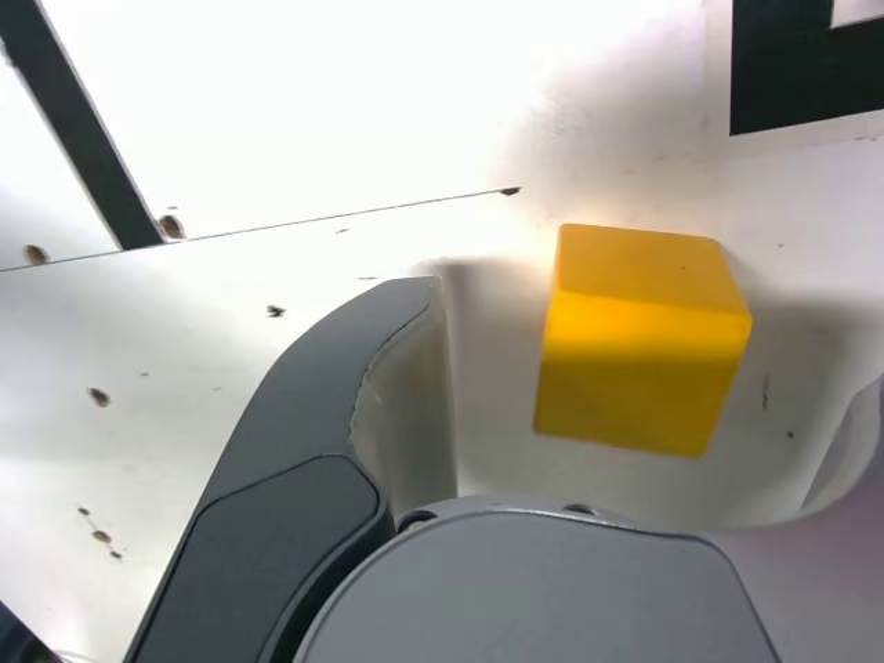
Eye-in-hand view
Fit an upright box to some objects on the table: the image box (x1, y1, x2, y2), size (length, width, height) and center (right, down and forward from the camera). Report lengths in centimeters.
1. yellow cube: [535, 225, 751, 457], [3.8, 3.7, 4.2], [4.5, -0.1, 13.2] cm

